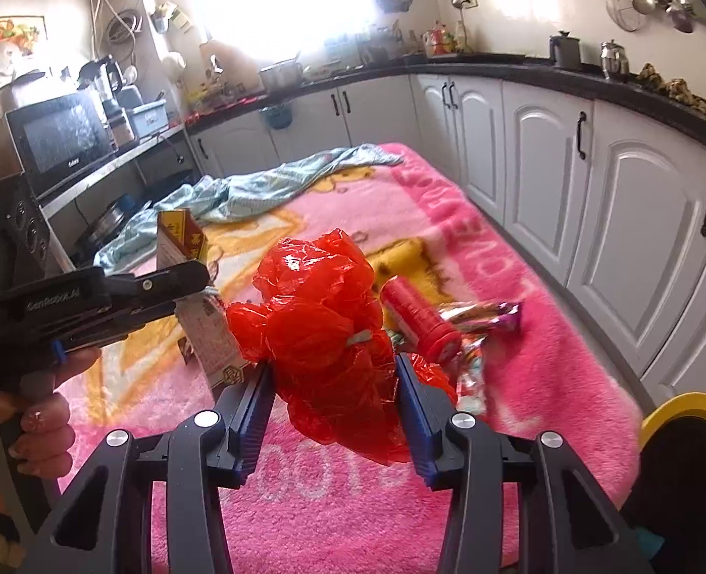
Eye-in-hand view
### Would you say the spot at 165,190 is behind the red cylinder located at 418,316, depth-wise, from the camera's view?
yes

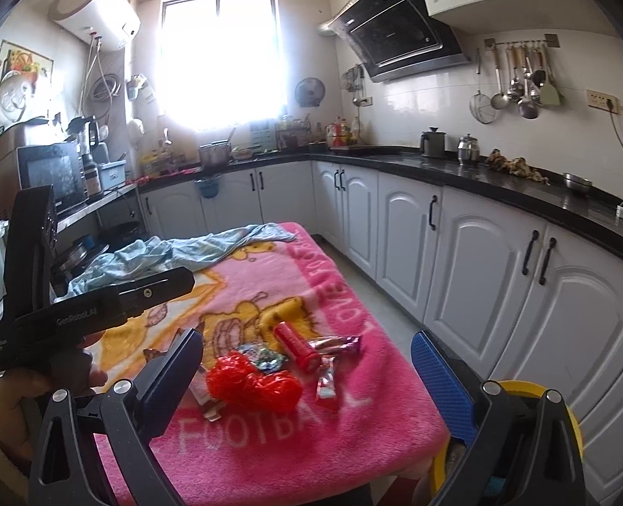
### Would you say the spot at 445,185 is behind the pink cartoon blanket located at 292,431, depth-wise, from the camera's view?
yes

